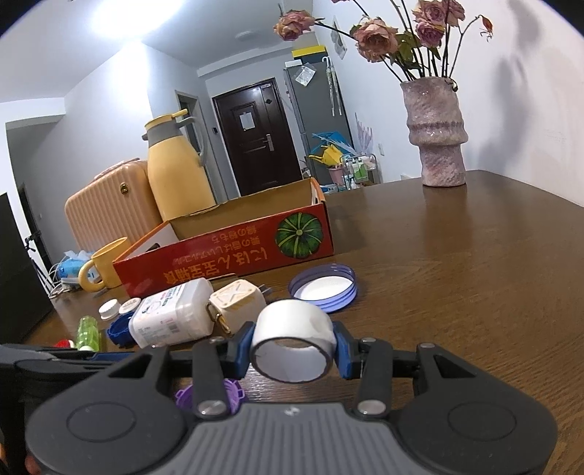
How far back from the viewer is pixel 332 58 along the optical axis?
232.3 cm

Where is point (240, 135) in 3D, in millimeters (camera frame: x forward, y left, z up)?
(4417, 942, 2299)

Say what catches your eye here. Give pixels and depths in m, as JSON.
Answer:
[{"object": "tape", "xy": [292, 337], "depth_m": 0.113}]

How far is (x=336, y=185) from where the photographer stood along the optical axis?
2.803 meters

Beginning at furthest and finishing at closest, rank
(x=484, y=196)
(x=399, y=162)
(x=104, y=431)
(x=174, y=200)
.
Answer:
(x=399, y=162)
(x=174, y=200)
(x=484, y=196)
(x=104, y=431)

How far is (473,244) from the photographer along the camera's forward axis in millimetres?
279

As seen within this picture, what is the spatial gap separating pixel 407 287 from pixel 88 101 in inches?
151.69

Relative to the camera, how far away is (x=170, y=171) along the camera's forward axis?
55.0cm

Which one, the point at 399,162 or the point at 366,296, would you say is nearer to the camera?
the point at 366,296

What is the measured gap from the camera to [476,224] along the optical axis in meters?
0.322

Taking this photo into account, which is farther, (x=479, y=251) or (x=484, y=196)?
(x=484, y=196)

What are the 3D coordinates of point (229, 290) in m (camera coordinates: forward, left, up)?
(0.265, 0.063, -0.026)

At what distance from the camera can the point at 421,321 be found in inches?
7.91

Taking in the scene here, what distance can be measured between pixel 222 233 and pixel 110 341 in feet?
0.700

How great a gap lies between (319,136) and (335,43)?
1.001 metres

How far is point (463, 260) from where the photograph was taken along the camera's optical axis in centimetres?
25.8

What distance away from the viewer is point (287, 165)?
4609 mm

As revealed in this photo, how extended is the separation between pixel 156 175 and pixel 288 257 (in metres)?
0.424
